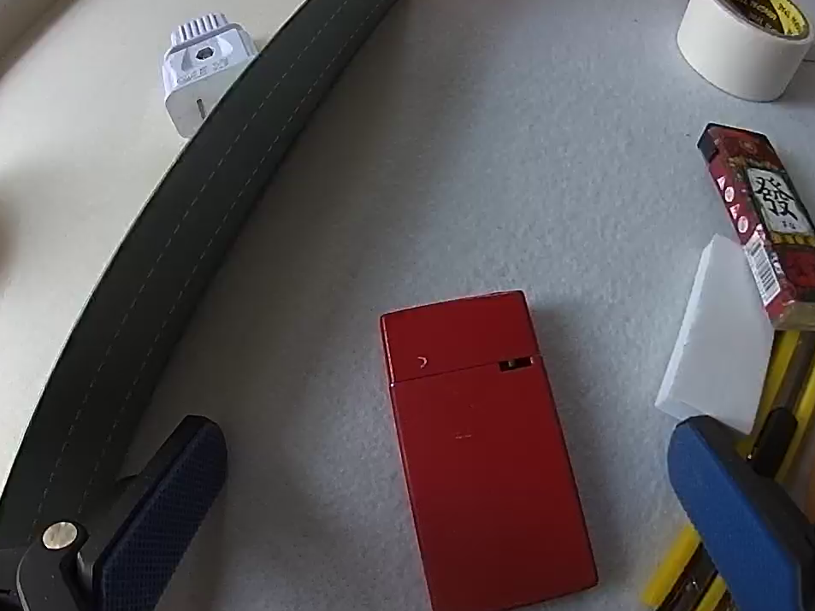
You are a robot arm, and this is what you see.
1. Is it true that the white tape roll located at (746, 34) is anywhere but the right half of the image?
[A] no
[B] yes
A
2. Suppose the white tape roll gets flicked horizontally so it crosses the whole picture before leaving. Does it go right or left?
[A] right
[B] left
B
